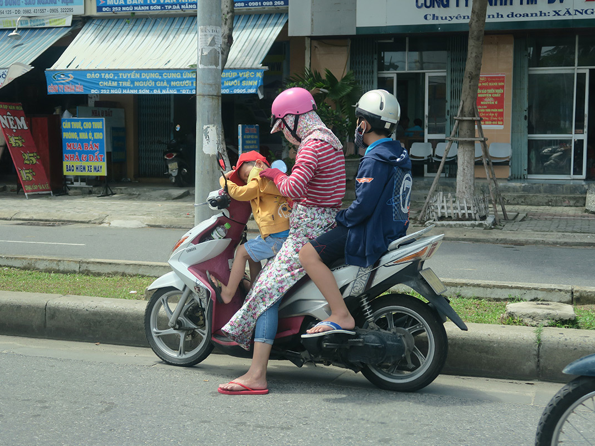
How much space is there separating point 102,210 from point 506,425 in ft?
36.6

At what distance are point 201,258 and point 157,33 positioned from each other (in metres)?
13.1

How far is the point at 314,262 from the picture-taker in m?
3.97

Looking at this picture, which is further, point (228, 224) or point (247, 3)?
point (247, 3)

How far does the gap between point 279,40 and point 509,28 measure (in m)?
5.57

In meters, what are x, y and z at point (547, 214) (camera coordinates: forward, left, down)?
(12.56, -4.70, -0.16)

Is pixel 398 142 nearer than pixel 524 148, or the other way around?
pixel 398 142

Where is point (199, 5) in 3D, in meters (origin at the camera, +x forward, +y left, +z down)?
(5.61, 0.82, -1.82)

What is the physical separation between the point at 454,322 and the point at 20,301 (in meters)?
3.49

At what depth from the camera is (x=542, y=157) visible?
15.2 meters

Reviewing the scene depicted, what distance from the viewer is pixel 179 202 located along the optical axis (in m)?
14.7

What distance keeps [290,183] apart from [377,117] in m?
0.66

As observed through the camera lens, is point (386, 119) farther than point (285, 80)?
No

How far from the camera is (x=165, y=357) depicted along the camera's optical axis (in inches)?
181

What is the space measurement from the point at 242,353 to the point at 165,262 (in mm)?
3379

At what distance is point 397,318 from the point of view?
13.4ft

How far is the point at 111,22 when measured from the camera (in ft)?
56.0

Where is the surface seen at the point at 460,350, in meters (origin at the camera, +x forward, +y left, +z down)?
(4.44, -1.08, 0.85)

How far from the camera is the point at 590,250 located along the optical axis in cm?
931

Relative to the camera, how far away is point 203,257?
176 inches

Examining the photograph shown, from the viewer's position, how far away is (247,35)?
1553cm
